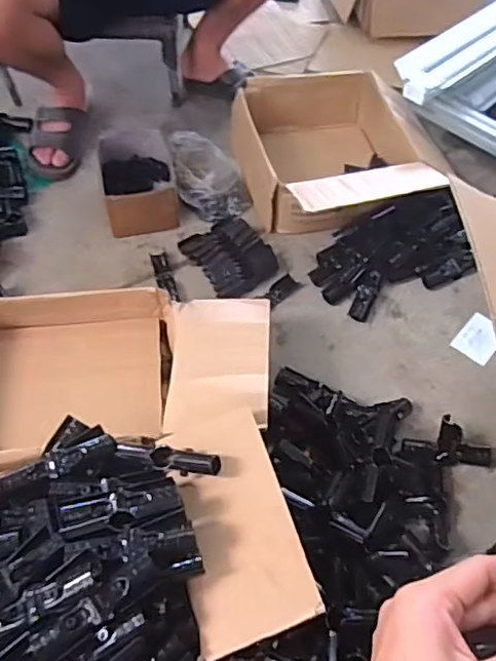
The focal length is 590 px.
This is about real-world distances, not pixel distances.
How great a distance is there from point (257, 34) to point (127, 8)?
0.353 meters

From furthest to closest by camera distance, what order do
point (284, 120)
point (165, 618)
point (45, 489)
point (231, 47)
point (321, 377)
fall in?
point (231, 47) > point (284, 120) > point (321, 377) > point (45, 489) > point (165, 618)

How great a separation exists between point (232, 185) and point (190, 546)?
0.767 metres

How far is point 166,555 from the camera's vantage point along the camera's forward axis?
0.612m

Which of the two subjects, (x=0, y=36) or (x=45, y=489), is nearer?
(x=45, y=489)

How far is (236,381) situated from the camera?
81.0 centimetres

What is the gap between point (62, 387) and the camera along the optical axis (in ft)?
3.052

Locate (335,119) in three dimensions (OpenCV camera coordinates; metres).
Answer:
(0.196, -0.472, 1.318)

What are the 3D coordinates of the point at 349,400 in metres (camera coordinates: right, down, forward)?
(0.160, 0.111, 0.923)

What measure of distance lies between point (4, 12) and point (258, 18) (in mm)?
788

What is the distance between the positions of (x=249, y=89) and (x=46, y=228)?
0.488m

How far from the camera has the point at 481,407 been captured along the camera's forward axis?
3.058 ft

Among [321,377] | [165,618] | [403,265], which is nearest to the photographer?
[165,618]

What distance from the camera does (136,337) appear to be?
3.194 ft

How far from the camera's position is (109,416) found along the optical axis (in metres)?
0.888

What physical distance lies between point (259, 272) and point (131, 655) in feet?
2.189

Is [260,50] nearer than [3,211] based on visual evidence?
No

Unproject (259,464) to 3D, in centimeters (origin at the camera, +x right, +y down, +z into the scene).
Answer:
(1.4, 16.1, 71.1)

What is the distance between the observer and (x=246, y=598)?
0.648 metres

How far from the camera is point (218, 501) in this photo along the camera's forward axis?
2.284 feet

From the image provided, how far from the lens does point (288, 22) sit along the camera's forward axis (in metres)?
1.587

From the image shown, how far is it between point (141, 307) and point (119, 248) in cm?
24.7

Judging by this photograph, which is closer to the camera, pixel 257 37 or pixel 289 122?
pixel 289 122
